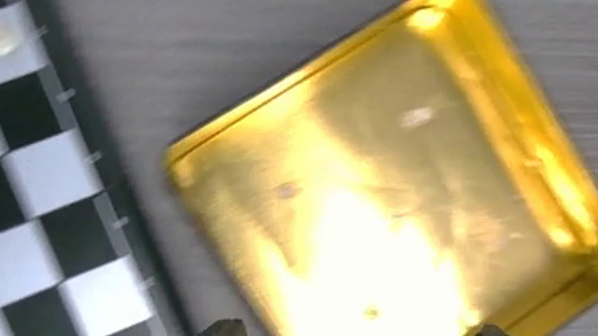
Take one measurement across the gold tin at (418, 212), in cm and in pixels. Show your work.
Actual span ≈ 17.7 cm
Edge pixels: (256, 312), (560, 125)
Span in pixels = sqrt((560 - 256)^2 + (312 - 125)^2) = 357 px
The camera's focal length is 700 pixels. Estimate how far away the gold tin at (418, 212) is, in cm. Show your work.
Distance from the camera = focal length * actual span / span in pixels = 700 * 17.7 / 357 = 34.7 cm
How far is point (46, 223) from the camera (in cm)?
32.7
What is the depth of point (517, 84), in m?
0.344
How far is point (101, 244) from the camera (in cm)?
33.1
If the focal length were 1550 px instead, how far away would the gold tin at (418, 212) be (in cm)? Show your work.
Distance from the camera = focal length * actual span / span in pixels = 1550 * 17.7 / 357 = 76.8 cm
